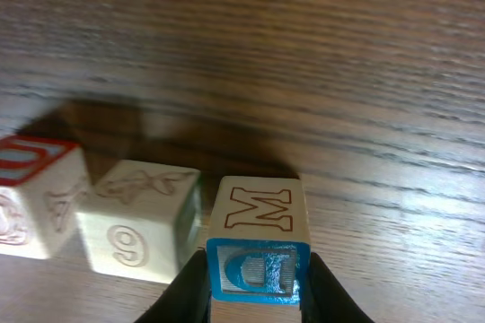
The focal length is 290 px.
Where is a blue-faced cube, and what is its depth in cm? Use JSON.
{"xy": [257, 242], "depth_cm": 7.9}
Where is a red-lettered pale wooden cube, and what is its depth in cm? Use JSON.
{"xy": [30, 183], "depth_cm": 8.8}
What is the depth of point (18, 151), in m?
0.100
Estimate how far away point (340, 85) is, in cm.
8.9
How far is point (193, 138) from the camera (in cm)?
10.3
